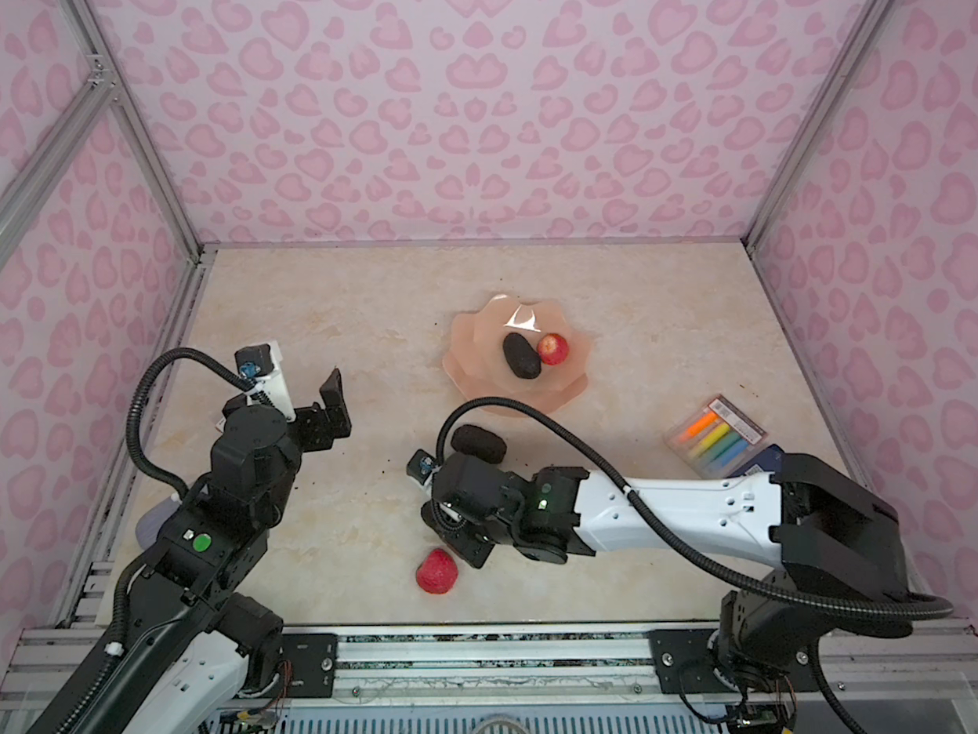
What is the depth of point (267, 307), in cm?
113.6
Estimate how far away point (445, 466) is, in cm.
65.9
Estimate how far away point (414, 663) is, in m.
0.763
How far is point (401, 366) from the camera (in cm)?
104.7
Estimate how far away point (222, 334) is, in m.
1.098
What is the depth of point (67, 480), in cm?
88.0
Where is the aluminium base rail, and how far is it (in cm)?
(611, 666), 76.0 cm
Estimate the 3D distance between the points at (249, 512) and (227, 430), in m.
0.078
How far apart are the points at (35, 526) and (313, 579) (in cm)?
39.1
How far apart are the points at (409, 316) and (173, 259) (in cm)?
51.5
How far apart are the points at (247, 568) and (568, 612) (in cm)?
47.4
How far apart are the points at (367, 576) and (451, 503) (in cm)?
30.3
